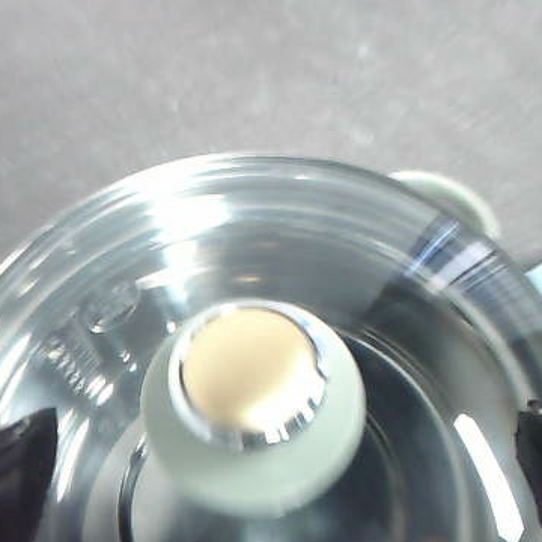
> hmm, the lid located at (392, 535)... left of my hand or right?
right
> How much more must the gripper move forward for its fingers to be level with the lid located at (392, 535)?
roughly 13.0 cm
